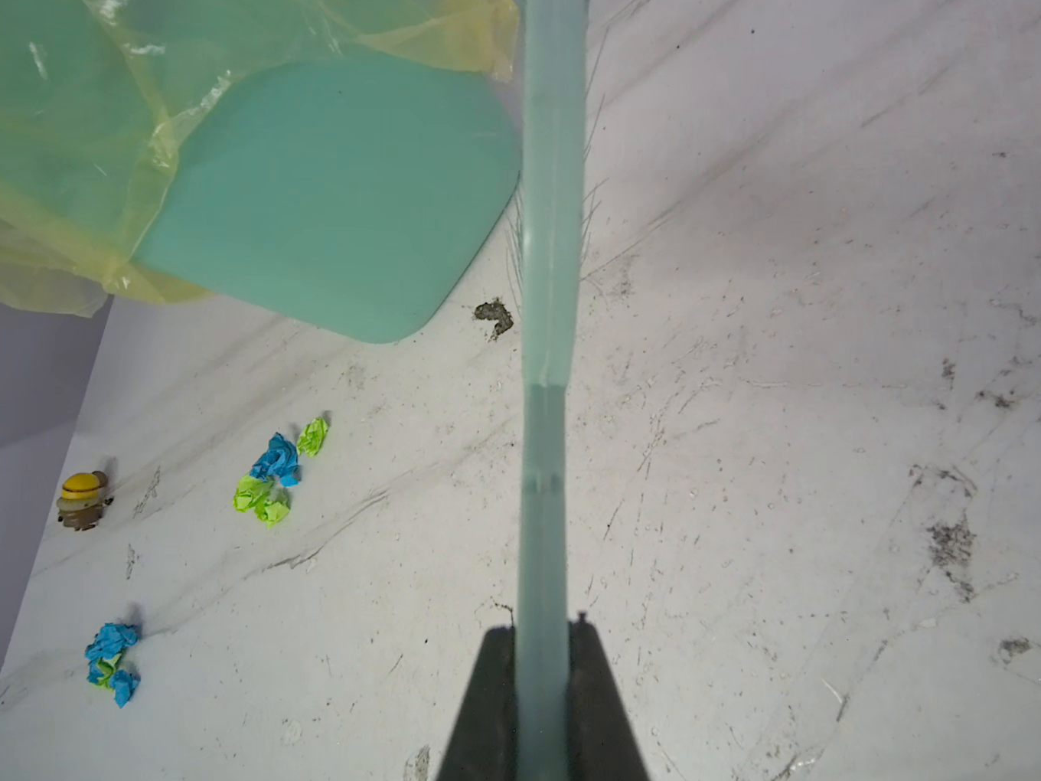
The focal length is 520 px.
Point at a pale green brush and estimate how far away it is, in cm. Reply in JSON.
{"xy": [557, 80], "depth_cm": 8.3}
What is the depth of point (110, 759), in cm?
39.8
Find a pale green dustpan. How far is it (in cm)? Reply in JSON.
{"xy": [348, 172], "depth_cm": 24.9}
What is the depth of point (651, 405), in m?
0.277
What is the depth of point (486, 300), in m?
0.346
